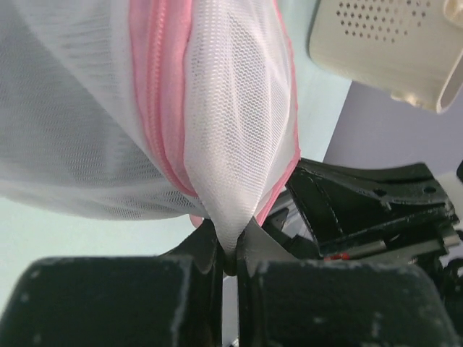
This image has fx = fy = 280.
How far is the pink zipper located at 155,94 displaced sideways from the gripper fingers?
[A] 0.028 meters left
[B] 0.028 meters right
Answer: A
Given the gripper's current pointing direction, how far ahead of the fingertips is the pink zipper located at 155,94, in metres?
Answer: 0.011 meters
